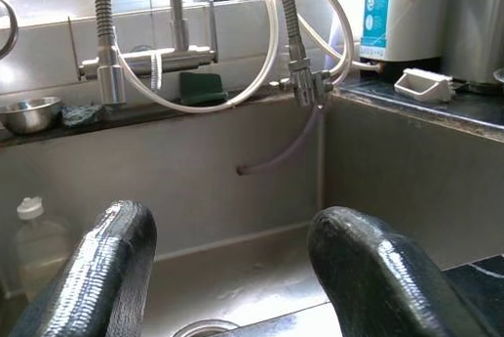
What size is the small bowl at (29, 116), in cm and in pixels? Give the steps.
Actual size ≈ 7.4 cm
Endpoints: (1, 121), (60, 111)
Apparent size = √((60 − 1)² + (121 − 111)²) = 60 px
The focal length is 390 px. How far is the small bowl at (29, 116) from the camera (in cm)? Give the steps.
Depth = focal length × actual size / apparent size = 390 × 7.4 / 60 = 48.1 cm
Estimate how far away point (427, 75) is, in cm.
44.8
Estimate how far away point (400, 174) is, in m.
0.459
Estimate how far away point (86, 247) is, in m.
0.071
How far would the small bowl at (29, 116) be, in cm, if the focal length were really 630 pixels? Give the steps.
Depth = focal length × actual size / apparent size = 630 × 7.4 / 60 = 77.7 cm
